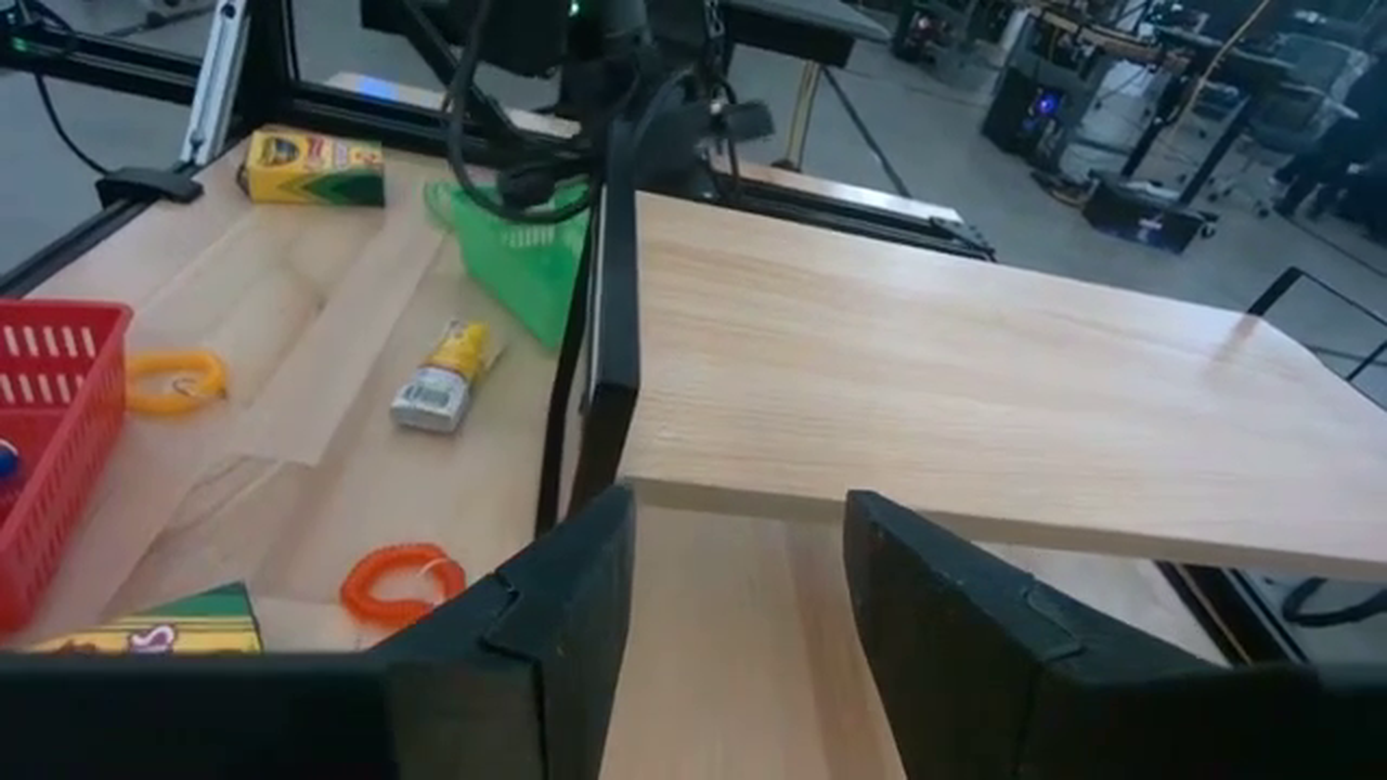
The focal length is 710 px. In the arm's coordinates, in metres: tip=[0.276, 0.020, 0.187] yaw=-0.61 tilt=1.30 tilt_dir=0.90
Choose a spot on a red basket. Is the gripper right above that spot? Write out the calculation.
Red basket: at (59, 334)
Spot straight below the gripper: below the picture
Gap right in the picture ~ -0.277 m
Gap up in the picture ~ 0.201 m
Picture right, in the arm's axes = (cos(yaw), sin(yaw)) = (cos(-0.61), sin(-0.61)) = (0.820, -0.573)
Picture up, in the arm's axes = (-sin(yaw), cos(yaw)) = (0.573, 0.820)
Move = gap right * picture right + gap up * picture up = -0.277 * (0.820, -0.573) + 0.201 * (0.573, 0.820) = (-0.112, 0.324) m
Goal = tip + move = (0.276, 0.020) + (-0.112, 0.324) = (0.164, 0.344) m
Distance to move = sqrt((-0.112)**2 + 0.324**2) = 0.343 m
Lined up (within 0.02 m)? 0.343 >= 0.02, so no
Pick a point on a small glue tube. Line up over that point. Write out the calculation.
Small glue tube: at (430, 401)
Spot straight below the gripper: below the picture
Gap right in the picture ~ -0.114 m
Gap up in the picture ~ 0.229 m
Picture right, in the arm's axes = (cos(yaw), sin(yaw)) = (cos(-0.61), sin(-0.61)) = (0.820, -0.573)
Picture up, in the arm's axes = (-sin(yaw), cos(yaw)) = (0.573, 0.820)
Move = gap right * picture right + gap up * picture up = -0.114 * (0.820, -0.573) + 0.229 * (0.573, 0.820) = (0.038, 0.253) m
Goal = tip + move = (0.276, 0.020) + (0.038, 0.253) = (0.314, 0.273) m
Distance to move = sqrt(0.038**2 + 0.253**2) = 0.256 m
Already lined up (within 0.02 m)? 0.256 >= 0.02, so no
